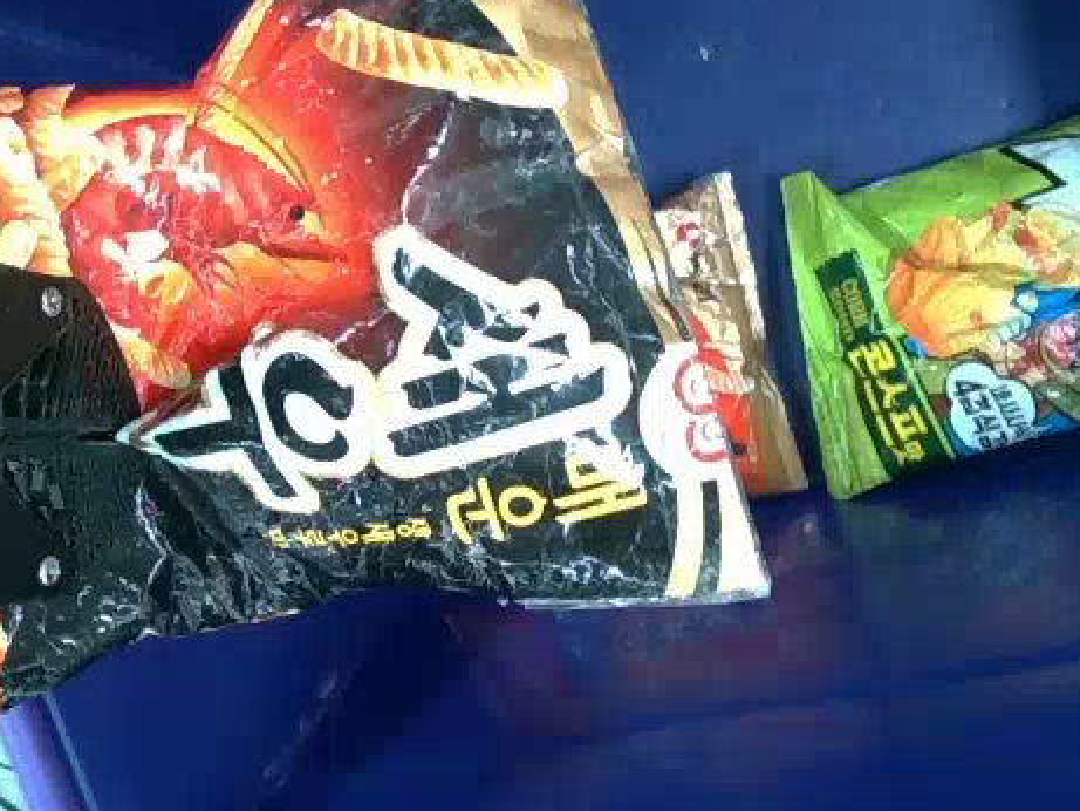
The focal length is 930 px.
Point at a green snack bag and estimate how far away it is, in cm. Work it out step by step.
Position in the image: (994, 296)
Edges: (973, 153), (1049, 432)
Size in pixels = sqrt((1049 - 973)**2 + (432 - 153)**2) = 289 px
True size ~ 7.4 cm
Depth = focal length * true size / size in pixels = 930 * 7.4 / 289 = 23.8 cm
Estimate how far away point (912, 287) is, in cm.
23.8
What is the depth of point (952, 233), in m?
0.235
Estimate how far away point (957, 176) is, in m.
0.238
